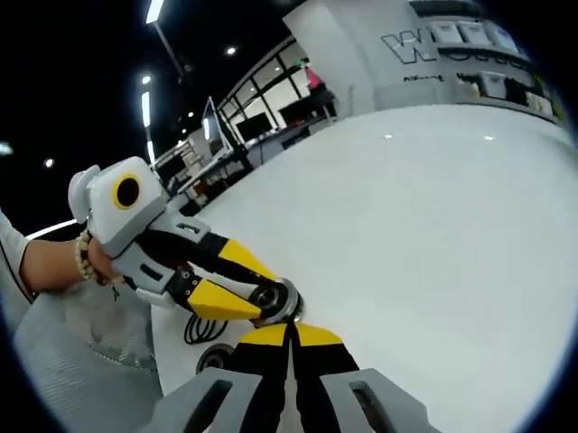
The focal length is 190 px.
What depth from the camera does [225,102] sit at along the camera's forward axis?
3.67 meters

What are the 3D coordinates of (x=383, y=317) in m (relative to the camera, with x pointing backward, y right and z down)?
(-0.099, 0.057, 0.055)

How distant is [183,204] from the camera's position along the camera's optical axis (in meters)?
3.22

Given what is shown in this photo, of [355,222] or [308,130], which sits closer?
[355,222]

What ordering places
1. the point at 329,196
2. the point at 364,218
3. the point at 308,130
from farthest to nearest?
the point at 308,130 → the point at 329,196 → the point at 364,218

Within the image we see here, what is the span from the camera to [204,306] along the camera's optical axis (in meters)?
0.10

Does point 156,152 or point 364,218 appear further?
point 156,152

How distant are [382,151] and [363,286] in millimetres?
296

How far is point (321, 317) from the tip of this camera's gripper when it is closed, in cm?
1.8

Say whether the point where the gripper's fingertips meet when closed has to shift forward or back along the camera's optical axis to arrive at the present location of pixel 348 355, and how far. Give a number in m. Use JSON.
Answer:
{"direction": "back", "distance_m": 0.059}

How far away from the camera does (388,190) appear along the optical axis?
0.20 metres

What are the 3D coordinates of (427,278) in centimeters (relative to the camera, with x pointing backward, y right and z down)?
(-10.2, 9.2, 3.4)

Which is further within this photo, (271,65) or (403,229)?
(271,65)

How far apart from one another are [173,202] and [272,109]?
2700 millimetres

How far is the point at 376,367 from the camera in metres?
0.08

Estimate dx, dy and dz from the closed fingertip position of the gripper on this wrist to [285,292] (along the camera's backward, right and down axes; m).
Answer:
(-0.002, -0.008, -0.017)

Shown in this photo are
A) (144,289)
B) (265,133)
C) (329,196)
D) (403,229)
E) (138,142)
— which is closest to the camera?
(144,289)

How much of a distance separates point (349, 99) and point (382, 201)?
213.9 centimetres

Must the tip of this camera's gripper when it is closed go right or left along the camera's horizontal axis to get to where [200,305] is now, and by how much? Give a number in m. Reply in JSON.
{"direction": "left", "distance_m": 0.062}

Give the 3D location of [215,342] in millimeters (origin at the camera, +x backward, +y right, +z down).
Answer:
(-137, -67, 100)

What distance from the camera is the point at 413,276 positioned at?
0.11 m

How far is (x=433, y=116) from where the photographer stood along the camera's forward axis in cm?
40.2

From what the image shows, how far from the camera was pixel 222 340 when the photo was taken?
0.14 metres

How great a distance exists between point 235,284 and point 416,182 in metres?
0.24

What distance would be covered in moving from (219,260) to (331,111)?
249.7 cm

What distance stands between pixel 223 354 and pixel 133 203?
12.9cm

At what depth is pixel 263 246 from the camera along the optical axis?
229 mm
